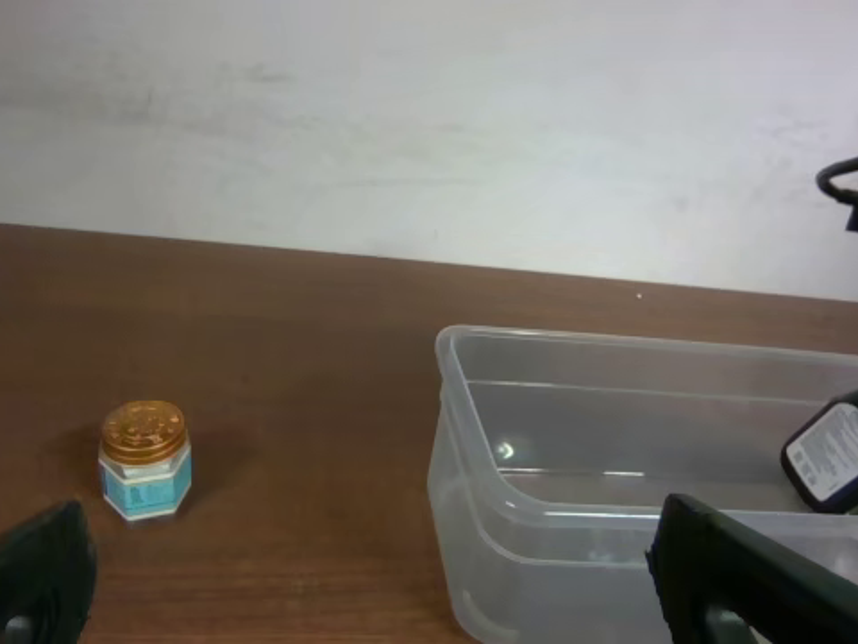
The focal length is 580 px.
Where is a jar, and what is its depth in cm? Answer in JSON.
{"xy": [145, 444], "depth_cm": 27.6}
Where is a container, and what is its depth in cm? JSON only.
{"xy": [594, 423], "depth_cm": 35.0}
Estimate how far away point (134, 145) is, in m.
0.559
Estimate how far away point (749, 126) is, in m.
0.609
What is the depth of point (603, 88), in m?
0.575
